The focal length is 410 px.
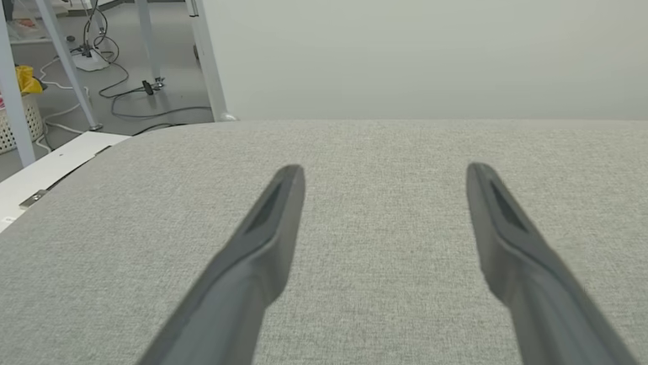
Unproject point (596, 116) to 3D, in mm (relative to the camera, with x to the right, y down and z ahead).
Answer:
(459, -110, 637)

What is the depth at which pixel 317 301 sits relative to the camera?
10.25 inches

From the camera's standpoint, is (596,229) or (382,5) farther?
(382,5)

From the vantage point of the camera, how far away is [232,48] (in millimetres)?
711

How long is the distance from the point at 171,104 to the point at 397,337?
1.460 meters

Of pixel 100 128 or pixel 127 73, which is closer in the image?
pixel 100 128

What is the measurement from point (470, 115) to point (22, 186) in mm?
814

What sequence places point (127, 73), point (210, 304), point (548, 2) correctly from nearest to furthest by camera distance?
point (210, 304)
point (548, 2)
point (127, 73)

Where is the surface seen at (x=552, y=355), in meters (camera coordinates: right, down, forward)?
(0.036, 0.027, 0.062)

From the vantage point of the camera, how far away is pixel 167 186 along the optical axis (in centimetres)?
39.0

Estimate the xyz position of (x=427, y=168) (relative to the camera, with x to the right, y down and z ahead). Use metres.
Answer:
(0.093, -0.013, 0.361)

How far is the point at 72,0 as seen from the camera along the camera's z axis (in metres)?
2.535

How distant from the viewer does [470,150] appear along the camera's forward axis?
1.250 feet

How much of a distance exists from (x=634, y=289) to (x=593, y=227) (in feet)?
0.182

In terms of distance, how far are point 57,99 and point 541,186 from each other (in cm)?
175.4

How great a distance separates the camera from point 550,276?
0.070 m

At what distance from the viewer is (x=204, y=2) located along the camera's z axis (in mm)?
671

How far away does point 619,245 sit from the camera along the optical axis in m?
0.261

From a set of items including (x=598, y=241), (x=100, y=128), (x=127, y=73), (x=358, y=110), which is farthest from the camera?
(x=127, y=73)

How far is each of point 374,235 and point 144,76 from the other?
174.7 cm

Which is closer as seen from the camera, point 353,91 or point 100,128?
point 353,91

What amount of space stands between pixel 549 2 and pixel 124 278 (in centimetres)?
62.5

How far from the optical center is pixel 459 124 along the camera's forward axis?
444mm
